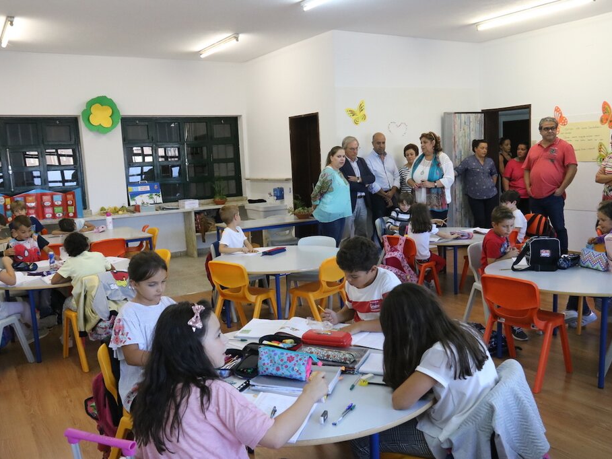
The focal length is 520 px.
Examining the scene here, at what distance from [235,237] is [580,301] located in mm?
2941

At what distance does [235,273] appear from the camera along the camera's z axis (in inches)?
159

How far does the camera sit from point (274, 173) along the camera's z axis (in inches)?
343

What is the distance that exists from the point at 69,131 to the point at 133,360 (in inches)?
263

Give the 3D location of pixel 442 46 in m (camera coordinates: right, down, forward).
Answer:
(2.08, -2.80, 8.01)

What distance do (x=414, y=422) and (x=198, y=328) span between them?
965 mm

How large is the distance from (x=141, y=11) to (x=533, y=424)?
547cm

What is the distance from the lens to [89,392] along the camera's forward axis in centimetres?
368

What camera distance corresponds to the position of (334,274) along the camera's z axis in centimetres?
417

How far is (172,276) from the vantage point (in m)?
7.07

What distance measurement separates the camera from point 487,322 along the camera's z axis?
3727 millimetres

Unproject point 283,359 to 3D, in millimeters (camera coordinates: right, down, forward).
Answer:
(-85, 481, 1940)

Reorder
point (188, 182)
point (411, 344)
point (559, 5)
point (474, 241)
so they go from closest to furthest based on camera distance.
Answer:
point (411, 344)
point (474, 241)
point (559, 5)
point (188, 182)

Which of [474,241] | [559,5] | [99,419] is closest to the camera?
[99,419]

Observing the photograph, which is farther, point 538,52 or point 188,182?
point 188,182

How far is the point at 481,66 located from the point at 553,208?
3.08 metres

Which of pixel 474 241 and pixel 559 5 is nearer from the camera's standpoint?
pixel 474 241

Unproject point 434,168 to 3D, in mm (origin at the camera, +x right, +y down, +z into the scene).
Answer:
(1729, -819, 7047)

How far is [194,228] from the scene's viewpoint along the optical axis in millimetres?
8395

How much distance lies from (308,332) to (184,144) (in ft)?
23.6

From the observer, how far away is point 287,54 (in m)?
7.88

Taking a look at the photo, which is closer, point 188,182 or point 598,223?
point 598,223

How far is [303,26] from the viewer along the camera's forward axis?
6676 mm
